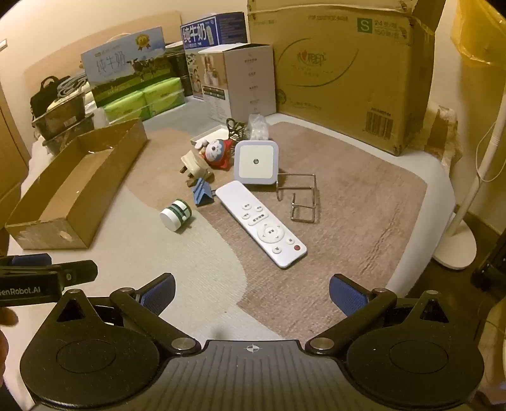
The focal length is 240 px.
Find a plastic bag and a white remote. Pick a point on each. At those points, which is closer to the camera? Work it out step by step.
Plastic bag: pixel (257, 124), depth: about 39.0 cm
White remote: pixel (281, 246), depth: about 25.7 cm
Depths: 25.7 < 39.0
Closer: white remote
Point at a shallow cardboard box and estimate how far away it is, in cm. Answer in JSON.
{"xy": [60, 211], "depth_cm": 35.7}
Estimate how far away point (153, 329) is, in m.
0.061
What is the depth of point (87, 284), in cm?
24.6
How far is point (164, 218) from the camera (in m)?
0.288
